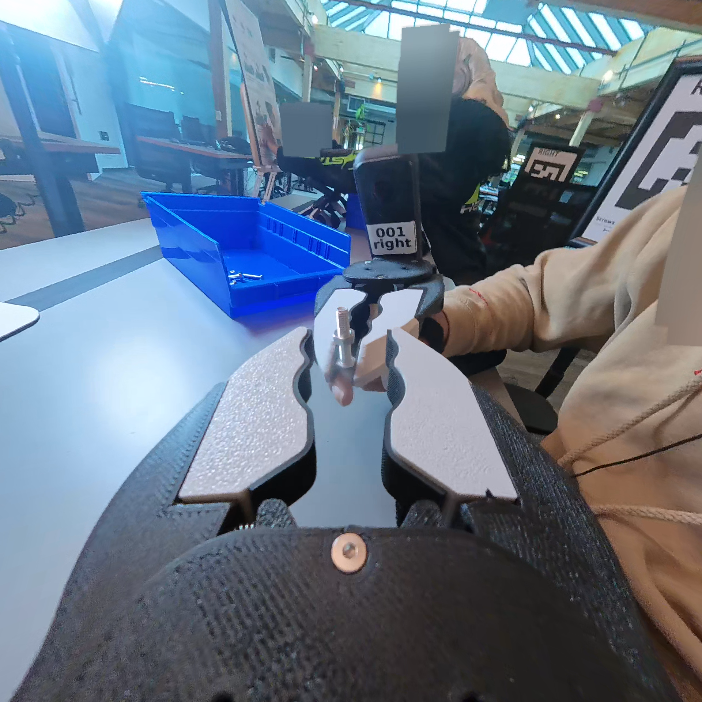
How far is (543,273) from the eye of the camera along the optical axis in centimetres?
36.9

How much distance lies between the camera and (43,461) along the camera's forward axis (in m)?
0.20

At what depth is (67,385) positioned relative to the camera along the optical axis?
0.26 m

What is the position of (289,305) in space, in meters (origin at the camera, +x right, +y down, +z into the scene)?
(-0.095, -0.071, 0.457)

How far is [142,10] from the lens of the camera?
4139 mm

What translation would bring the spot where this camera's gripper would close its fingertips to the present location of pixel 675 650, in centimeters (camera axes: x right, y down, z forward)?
(18.9, 18.3, 2.7)

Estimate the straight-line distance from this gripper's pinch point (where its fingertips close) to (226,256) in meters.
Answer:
0.54

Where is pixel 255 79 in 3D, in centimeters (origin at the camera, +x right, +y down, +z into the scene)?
(-31.3, -89.2, 96.8)

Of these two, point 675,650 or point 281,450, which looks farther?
point 675,650

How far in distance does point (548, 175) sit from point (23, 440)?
71.94 inches

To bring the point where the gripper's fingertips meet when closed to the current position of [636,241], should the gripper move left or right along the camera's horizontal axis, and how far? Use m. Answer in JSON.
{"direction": "right", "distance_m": 0.285}

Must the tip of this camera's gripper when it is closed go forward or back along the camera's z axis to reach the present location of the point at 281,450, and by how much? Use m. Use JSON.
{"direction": "back", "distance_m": 0.073}

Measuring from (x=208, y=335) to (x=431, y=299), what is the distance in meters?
0.28

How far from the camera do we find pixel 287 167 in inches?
42.83

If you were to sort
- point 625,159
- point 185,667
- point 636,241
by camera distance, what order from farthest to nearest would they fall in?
1. point 625,159
2. point 636,241
3. point 185,667

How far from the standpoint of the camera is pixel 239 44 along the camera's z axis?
0.86 metres

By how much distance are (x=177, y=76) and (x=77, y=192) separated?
9.161 ft

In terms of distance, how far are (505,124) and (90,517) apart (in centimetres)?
132.0

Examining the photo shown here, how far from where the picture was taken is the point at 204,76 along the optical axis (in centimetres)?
487.0

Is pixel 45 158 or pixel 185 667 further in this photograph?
pixel 45 158

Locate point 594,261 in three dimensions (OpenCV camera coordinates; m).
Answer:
(0.264, -0.097, 0.320)

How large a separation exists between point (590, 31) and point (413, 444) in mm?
7788

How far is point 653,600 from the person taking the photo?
17.2 cm

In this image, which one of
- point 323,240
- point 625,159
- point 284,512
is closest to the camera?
point 284,512

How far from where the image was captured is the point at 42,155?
513 mm
